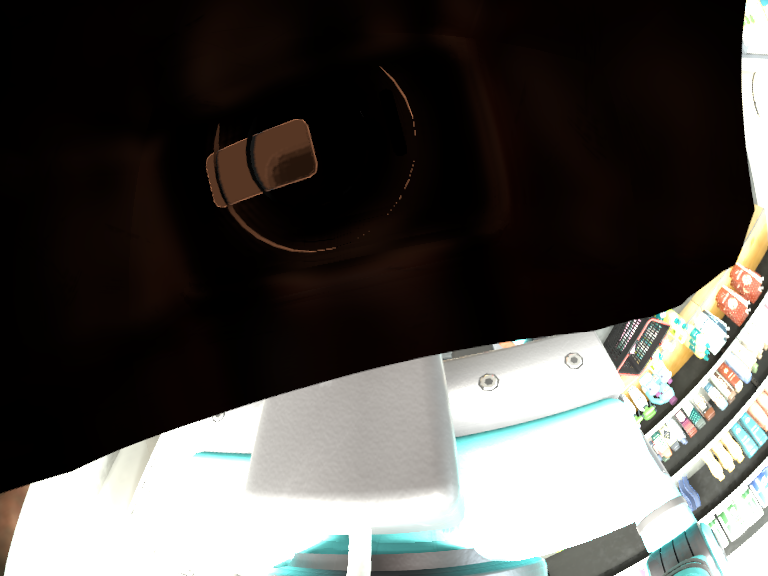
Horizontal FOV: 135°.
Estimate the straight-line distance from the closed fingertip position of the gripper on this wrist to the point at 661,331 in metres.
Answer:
2.015

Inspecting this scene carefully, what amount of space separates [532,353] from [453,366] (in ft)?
0.062

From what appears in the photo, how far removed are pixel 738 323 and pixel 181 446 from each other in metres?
3.323

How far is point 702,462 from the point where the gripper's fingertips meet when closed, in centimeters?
241.3

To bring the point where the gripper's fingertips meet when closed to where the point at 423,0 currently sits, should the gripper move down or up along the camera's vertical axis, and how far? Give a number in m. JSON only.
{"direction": "up", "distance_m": 0.026}

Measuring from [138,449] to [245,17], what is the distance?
2.210 metres

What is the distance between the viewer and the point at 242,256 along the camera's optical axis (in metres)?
0.064

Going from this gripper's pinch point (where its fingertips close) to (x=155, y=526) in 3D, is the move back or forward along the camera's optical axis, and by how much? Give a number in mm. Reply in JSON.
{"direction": "forward", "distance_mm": 632}

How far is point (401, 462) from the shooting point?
3.8 centimetres

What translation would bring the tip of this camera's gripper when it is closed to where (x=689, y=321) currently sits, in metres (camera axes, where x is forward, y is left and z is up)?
(1.302, -2.010, -0.237)

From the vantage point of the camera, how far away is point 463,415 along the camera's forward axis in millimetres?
63

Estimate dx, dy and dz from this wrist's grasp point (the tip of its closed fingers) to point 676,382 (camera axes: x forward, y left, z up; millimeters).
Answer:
(1491, -2173, -719)

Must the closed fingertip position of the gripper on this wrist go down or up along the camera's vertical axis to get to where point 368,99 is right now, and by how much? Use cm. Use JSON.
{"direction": "up", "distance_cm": 1.9}

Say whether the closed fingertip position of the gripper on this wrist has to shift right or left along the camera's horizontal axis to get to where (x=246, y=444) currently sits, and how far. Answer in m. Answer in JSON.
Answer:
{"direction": "left", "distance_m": 0.037}

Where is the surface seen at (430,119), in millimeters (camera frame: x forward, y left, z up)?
(54, -9, 31)

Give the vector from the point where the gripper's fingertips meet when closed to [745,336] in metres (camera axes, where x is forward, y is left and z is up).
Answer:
(0.905, -2.189, -0.310)

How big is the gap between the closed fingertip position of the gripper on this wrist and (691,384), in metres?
2.711

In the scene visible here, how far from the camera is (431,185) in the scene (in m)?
0.057

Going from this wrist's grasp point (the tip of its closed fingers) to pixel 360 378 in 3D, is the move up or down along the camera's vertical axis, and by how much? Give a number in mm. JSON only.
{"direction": "down", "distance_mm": 30}

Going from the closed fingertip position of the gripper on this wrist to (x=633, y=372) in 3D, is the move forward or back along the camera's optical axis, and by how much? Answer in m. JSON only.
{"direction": "forward", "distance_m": 1.299}
